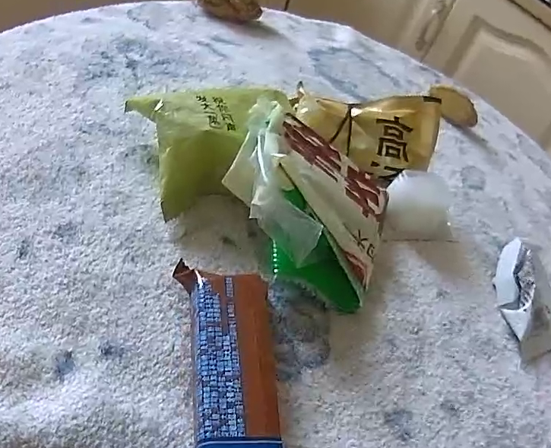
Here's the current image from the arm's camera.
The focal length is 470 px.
How far is the surface at 75,386 from the surface at 396,437? (Unit: cm) Answer in a sentence. Answer: The direct distance between the surface at 75,386 and the surface at 396,437 works out to 10.7 centimeters.
From where this photo was taken, how far away is the surface at 523,124? (Unit: cm) Answer in a sentence. Answer: In this image, the depth of the surface at 523,124 is roughly 91.2 centimeters.
How far is the surface at 470,376 located from the surface at 40,344? (Unit: cm) Answer in a sentence. Answer: In the real scene, the surface at 470,376 and the surface at 40,344 are separated by 16.3 centimeters, point to point.
How far is the surface at 75,386 from me, looking through this camera? (Unit: cm) Answer in a sentence. Answer: Along the camera's viewing axis, the surface at 75,386 is 12.4 centimeters out.
